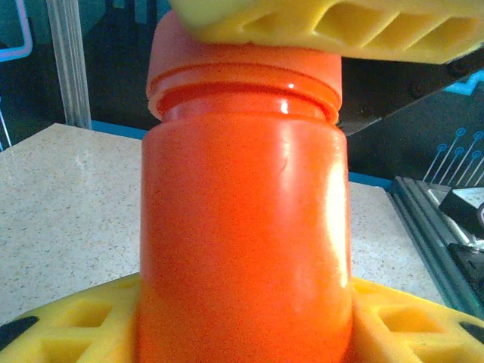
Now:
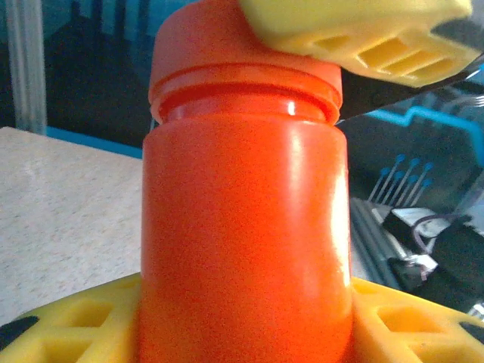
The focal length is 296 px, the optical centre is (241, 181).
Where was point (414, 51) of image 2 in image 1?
moved
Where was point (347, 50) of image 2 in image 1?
moved
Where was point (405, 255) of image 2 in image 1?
[469, 241]
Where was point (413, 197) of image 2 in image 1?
[476, 175]
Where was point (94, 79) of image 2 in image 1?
[132, 70]
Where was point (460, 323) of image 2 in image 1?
on the gripper
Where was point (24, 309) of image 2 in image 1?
hidden
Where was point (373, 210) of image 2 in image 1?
[429, 191]
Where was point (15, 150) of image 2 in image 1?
[64, 145]
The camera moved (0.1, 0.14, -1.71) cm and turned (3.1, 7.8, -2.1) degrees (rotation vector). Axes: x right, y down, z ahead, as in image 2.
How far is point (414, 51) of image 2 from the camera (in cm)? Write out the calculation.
Same point in image 1: it moved, so can't triangulate
Depth by eye ~ 6.3 cm
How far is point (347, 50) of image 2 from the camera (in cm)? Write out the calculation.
Same point in image 1: it moved, so can't triangulate
Depth by eye ~ 5.9 cm
